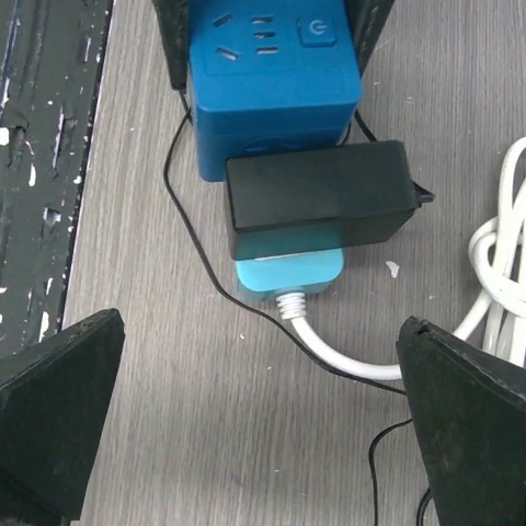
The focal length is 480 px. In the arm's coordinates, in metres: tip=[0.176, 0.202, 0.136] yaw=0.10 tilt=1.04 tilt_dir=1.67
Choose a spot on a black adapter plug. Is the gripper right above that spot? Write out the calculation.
Black adapter plug: pixel (319, 196)
Where the gripper would land: (258, 337)
Error right in the picture ≈ 0.023 m
Error up in the picture ≈ 0.048 m
Picture right, in the arm's axes = (cos(yaw), sin(yaw)) = (cos(0.10), sin(0.10)) = (0.995, 0.100)
Picture up, in the arm's axes = (-sin(yaw), cos(yaw)) = (-0.100, 0.995)
Move = error right * picture right + error up * picture up = 0.023 * (0.995, 0.100) + 0.048 * (-0.100, 0.995) = (0.018, 0.050) m
Target = tip + move = (0.176, 0.202) + (0.018, 0.050) = (0.194, 0.252) m
Distance to move = sqrt(0.018^2 + 0.050^2) = 0.053 m
Lined up (within 0.02 m)? 0.053 >= 0.02, so no
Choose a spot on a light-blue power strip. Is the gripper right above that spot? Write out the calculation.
Light-blue power strip: pixel (290, 270)
Where the gripper would land: (258, 337)
Error right in the picture ≈ 0.015 m
Error up in the picture ≈ 0.028 m
Picture right, in the arm's axes = (cos(yaw), sin(yaw)) = (cos(0.10), sin(0.10)) = (0.995, 0.100)
Picture up, in the arm's axes = (-sin(yaw), cos(yaw)) = (-0.100, 0.995)
Move = error right * picture right + error up * picture up = 0.015 * (0.995, 0.100) + 0.028 * (-0.100, 0.995) = (0.012, 0.029) m
Target = tip + move = (0.176, 0.202) + (0.012, 0.029) = (0.188, 0.231) m
Distance to move = sqrt(0.012^2 + 0.029^2) = 0.031 m
Lined up (within 0.02 m)? 0.031 >= 0.02, so no
